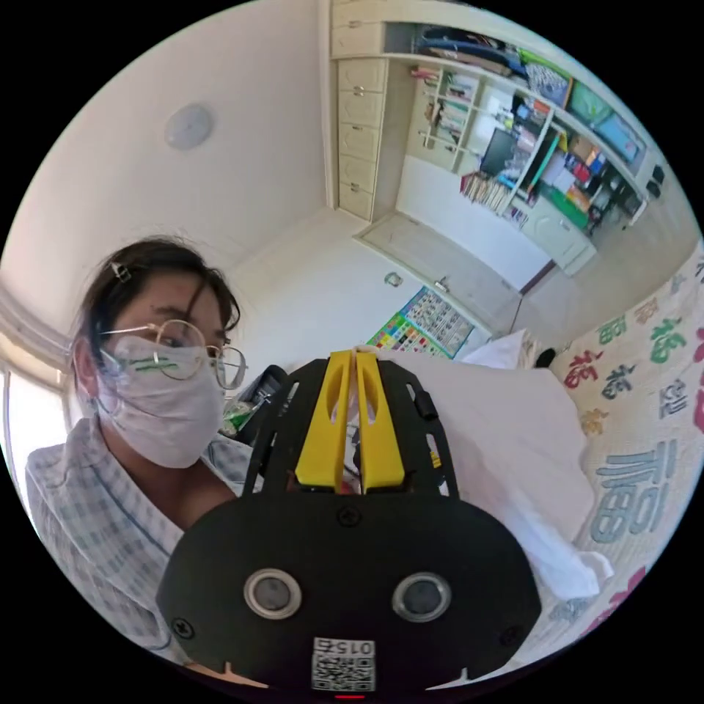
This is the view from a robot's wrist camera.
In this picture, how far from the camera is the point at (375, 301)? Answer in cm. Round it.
185 centimeters.

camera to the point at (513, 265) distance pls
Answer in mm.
1790 millimeters.

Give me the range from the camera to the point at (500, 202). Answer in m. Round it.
1.07 meters.

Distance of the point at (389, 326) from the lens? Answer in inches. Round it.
70 inches.

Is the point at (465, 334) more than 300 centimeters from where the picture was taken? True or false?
False.

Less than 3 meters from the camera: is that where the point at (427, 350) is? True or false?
True.

